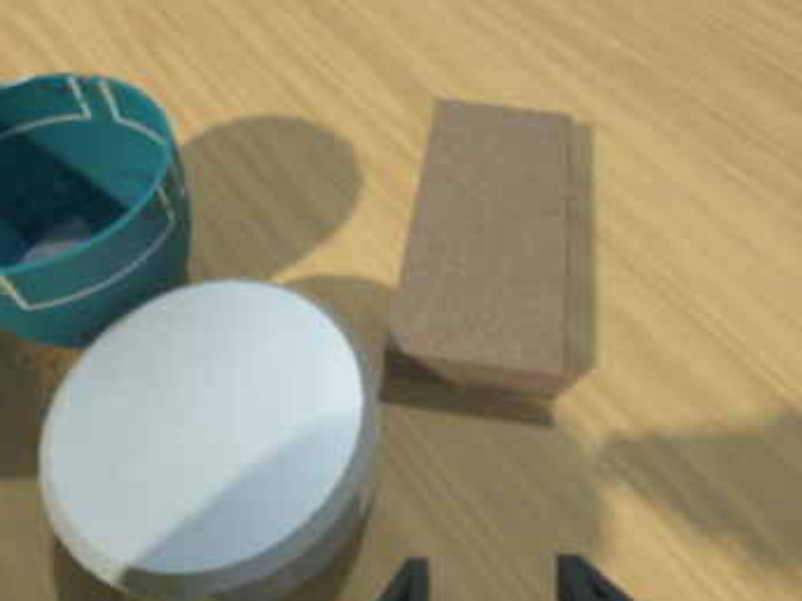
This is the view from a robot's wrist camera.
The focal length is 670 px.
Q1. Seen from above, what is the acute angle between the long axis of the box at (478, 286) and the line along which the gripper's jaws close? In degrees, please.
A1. Roughly 81°.

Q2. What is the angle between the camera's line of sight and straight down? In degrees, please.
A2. Roughly 32°.

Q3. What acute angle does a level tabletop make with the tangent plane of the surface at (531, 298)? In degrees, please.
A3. Roughly 0°.

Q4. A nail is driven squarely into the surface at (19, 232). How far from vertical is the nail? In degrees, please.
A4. Roughly 71°.

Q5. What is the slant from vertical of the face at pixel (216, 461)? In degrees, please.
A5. Roughly 90°.

